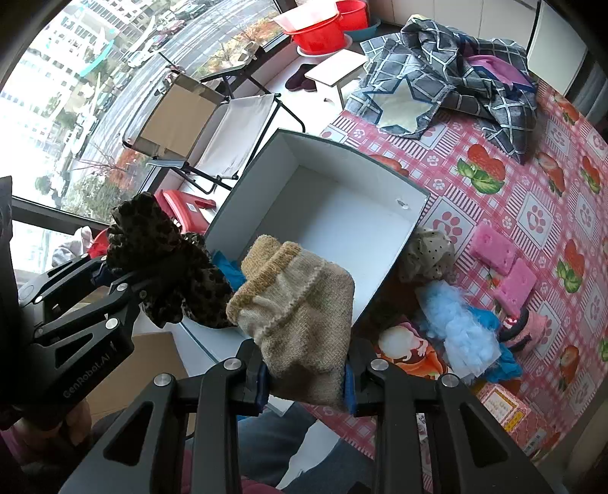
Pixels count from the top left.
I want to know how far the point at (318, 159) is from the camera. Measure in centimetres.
I'd say 30.0 cm.
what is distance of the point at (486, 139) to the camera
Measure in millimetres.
Roughly 268 mm.
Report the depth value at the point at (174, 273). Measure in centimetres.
Approximately 13.1 cm.
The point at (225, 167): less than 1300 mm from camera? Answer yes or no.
Yes
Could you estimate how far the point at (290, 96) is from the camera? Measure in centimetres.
Its depth is about 105.9 cm.
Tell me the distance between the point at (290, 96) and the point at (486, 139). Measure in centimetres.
Straight line: 112.2 cm.
